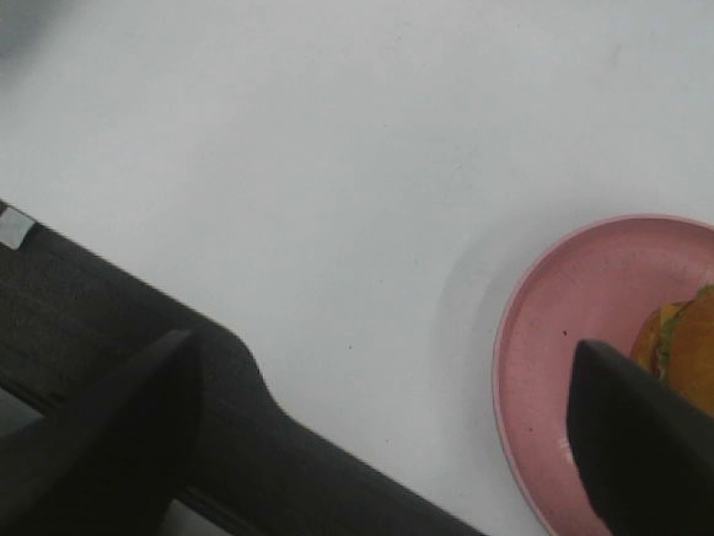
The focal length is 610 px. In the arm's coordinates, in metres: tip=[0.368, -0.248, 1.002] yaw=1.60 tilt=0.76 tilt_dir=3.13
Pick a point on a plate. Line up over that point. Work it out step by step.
Plate: pixel (579, 314)
Spot straight below the gripper: (367, 445)
Gap right in the image ≈ 0.126 m
Gap up in the image ≈ 0.072 m
Image right, in the arm's axes = (cos(yaw), sin(yaw)) = (cos(1.60), sin(1.60)) = (-0.029, 1.000)
Image up, in the arm's axes = (-sin(yaw), cos(yaw)) = (-1.000, -0.029)
Move = gap right · image right + gap up · image up = 0.126 · (-0.029, 1.000) + 0.072 · (-1.000, -0.029) = (-0.076, 0.124) m
Target = tip + move = (0.368, -0.248) + (-0.076, 0.124) = (0.292, -0.124) m
Length of the move = √((-0.076)² + 0.124²) = 0.145 m
Already lined up (within 0.02 m)? 0.145 ≥ 0.02, so no
